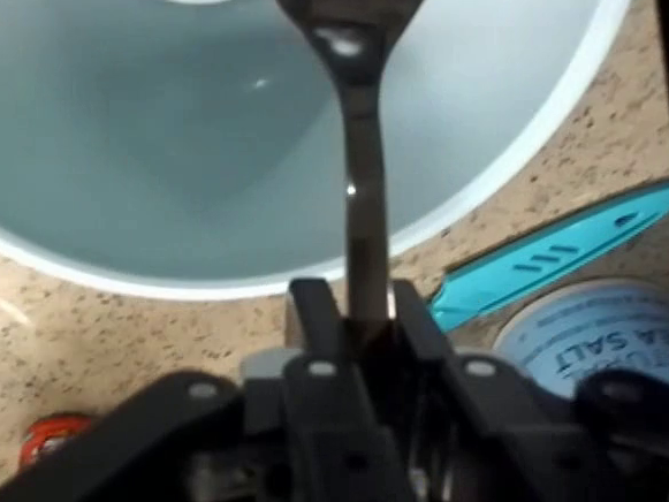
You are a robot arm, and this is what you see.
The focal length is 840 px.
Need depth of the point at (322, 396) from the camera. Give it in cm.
Its depth is about 12.3 cm.

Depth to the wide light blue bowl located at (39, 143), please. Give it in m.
I'd estimate 0.214 m.

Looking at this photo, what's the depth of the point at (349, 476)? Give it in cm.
It's about 9.8 cm away.

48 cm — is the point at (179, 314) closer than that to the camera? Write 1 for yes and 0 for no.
1

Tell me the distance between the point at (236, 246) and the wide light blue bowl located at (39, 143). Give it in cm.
Somewhere around 5.9 cm.

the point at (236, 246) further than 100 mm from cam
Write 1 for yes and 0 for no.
1

